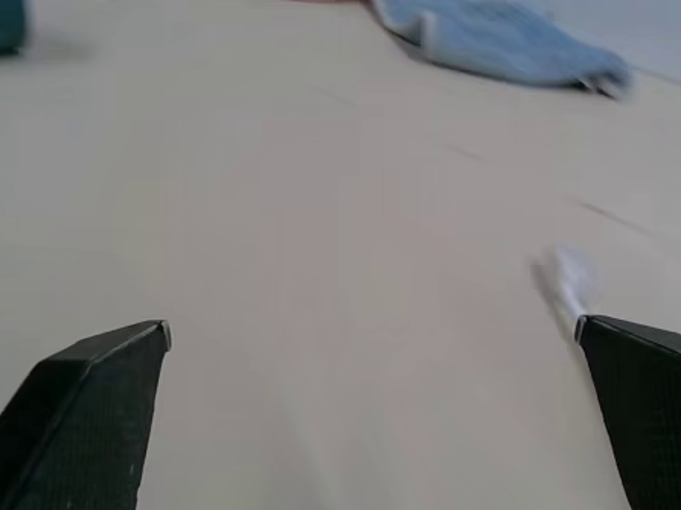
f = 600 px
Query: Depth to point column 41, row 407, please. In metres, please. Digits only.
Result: 0.066
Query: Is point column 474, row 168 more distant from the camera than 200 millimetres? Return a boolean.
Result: true
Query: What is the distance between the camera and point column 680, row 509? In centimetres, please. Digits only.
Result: 7.0
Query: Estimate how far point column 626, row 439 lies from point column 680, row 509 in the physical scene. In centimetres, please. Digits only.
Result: 1.5
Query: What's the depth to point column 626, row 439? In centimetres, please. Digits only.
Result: 8.4
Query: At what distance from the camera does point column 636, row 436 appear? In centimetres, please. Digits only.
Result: 8.1
